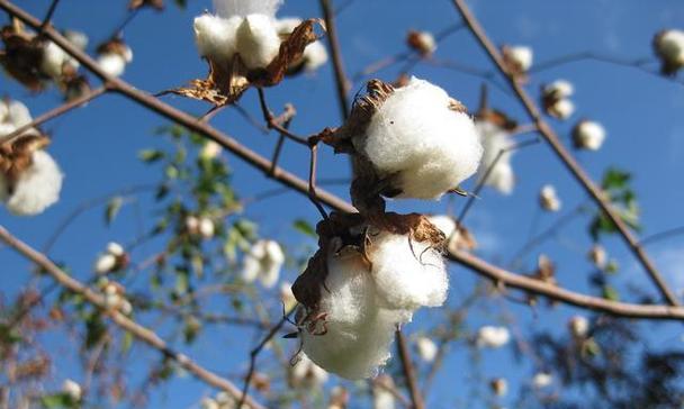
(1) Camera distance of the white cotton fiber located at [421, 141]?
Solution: 37.4 cm
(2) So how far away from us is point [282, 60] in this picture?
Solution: 45.5 cm
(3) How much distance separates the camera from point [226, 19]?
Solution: 45.9 cm
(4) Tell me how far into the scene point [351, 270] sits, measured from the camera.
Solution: 39.4 cm
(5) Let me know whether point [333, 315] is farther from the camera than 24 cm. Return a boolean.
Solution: true
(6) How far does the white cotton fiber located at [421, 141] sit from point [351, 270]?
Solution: 5.8 cm
